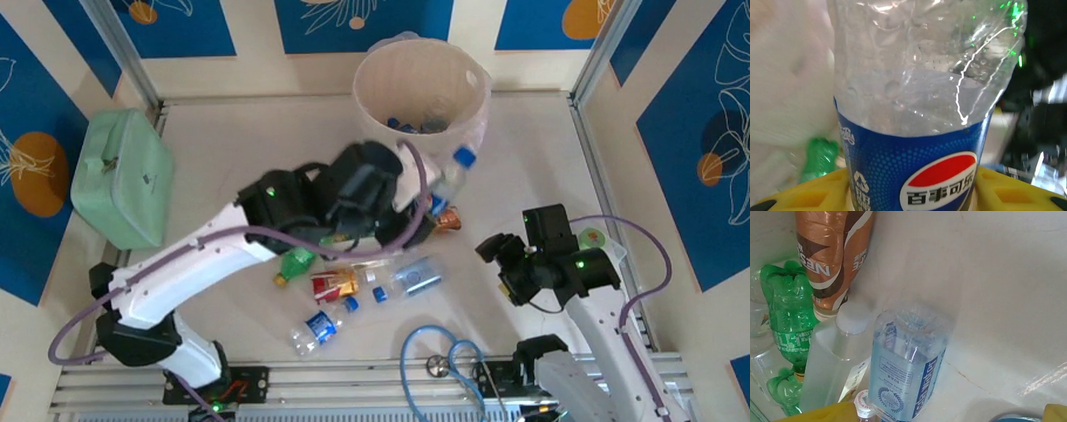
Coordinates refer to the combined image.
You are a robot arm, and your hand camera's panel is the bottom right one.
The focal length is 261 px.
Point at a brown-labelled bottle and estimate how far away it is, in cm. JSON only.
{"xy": [832, 237], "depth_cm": 19.9}
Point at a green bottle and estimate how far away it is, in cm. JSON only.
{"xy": [789, 313], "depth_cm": 28.8}
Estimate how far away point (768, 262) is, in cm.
28.1
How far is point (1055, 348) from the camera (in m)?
0.199
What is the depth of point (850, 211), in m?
0.189
